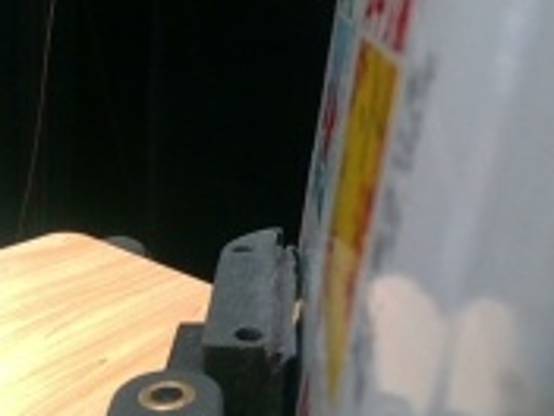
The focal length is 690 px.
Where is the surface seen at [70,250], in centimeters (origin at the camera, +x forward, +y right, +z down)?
(58.0, -17.5, 3.7)

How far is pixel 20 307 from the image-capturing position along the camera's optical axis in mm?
479

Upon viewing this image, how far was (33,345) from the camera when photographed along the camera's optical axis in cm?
43.4

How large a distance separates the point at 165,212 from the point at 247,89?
39.9cm

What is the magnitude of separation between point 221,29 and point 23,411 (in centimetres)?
113.8

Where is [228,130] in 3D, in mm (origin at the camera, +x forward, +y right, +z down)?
(1455, -102, -161)

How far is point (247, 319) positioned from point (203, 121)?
142.3 cm

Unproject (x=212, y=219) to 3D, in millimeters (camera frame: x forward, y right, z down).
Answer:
(1544, -145, 26)

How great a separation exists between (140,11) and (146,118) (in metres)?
0.245

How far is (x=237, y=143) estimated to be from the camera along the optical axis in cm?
144.5

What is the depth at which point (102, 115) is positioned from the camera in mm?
1546

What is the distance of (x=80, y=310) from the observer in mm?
486

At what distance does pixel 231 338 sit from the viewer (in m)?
0.093

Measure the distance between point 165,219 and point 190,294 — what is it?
3.685 ft

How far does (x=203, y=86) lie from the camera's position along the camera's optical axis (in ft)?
4.844

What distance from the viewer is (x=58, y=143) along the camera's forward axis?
147.6 centimetres

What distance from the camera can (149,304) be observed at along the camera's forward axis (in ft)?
1.670
